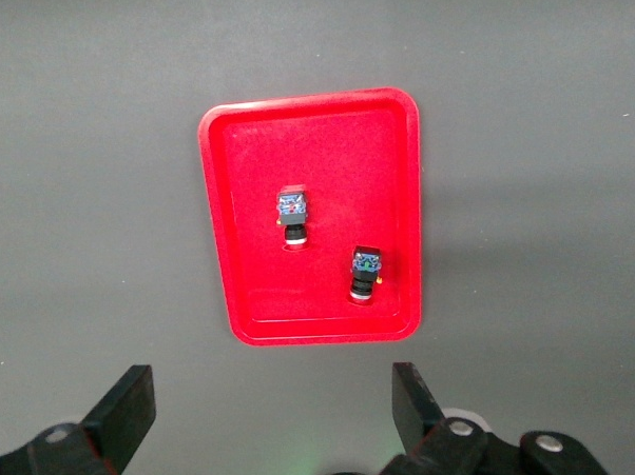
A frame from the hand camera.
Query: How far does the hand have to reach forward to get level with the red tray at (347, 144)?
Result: 367 mm
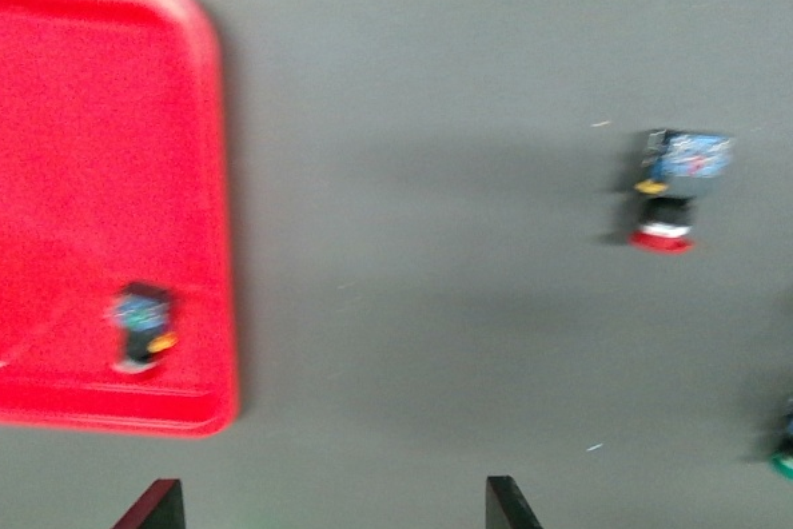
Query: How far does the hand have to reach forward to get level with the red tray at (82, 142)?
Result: 201 mm
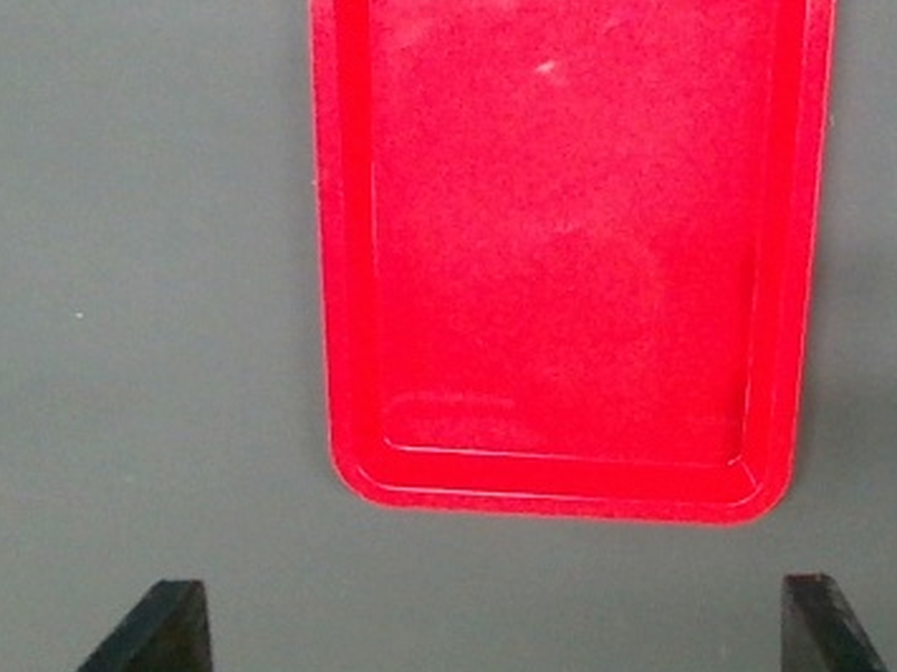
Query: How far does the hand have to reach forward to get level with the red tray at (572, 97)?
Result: 379 mm
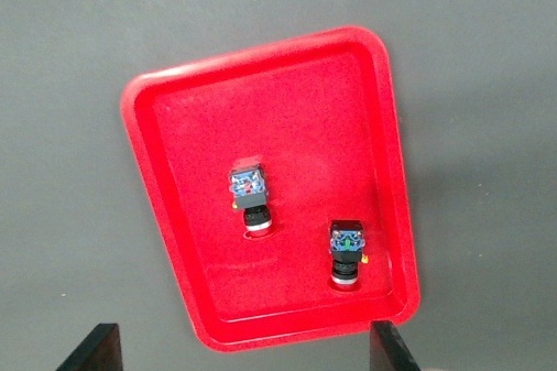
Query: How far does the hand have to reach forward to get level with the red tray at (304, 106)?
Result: 289 mm
